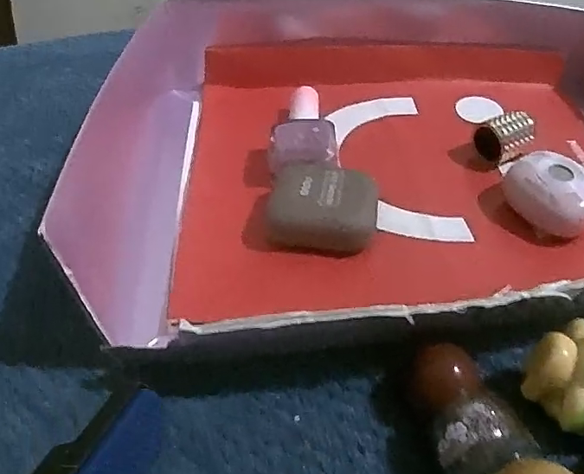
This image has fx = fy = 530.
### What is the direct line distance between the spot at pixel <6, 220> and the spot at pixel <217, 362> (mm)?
About 149 millimeters apart.

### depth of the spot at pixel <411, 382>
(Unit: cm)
Approximately 17.0 centimeters.

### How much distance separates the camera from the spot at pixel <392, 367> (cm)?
Looks like 19.1 centimeters.

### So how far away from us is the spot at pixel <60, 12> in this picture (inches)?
It's 54.2 inches away.

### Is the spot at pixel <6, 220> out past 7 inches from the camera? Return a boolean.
true

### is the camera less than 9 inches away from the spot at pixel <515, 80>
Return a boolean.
false

